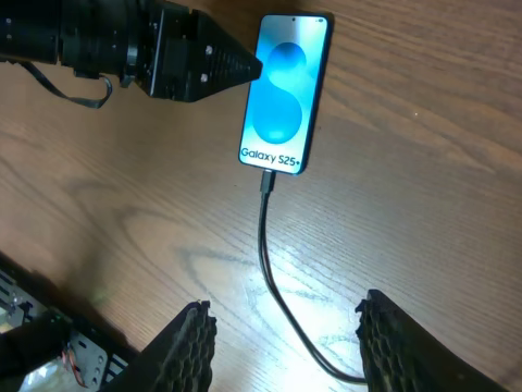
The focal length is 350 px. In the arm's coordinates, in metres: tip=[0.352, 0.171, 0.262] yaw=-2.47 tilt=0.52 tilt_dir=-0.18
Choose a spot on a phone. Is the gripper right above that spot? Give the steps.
Phone: at (294, 38)
Spot straight below the gripper: (371, 219)
Gap right in the image ≈ -0.077 m
Gap up in the image ≈ 0.178 m
Image right, in the arm's axes = (cos(yaw), sin(yaw)) = (cos(-2.47), sin(-2.47)) = (-0.783, -0.622)
Image up, in the arm's axes = (-sin(yaw), cos(yaw)) = (0.622, -0.783)
Move = gap right × image right + gap up × image up = -0.077 × (-0.783, -0.622) + 0.178 × (0.622, -0.783) = (0.171, -0.091) m
Goal = tip + move = (0.352, 0.171) + (0.171, -0.091) = (0.523, 0.080) m
Length of the move = √(0.171² + (-0.091)²) = 0.194 m
Lined up (within 0.02 m)? 0.194 ≥ 0.02, so no
